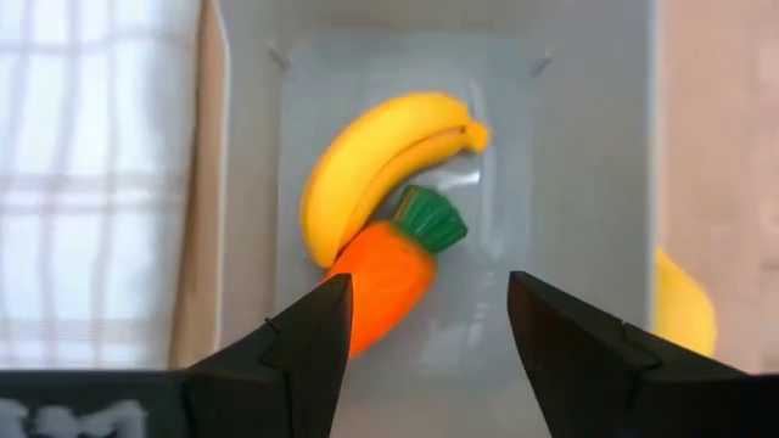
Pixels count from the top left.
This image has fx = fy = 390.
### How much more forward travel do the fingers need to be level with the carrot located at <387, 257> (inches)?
1.7 in

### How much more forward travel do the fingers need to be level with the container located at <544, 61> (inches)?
4.6 in

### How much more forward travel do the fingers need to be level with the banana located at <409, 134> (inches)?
2.7 in

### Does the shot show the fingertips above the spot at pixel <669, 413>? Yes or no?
Yes

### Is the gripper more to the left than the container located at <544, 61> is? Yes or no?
Yes

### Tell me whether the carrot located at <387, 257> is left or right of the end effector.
Left

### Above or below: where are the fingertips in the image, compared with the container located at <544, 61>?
Below

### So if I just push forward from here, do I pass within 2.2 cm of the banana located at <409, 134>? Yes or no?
No

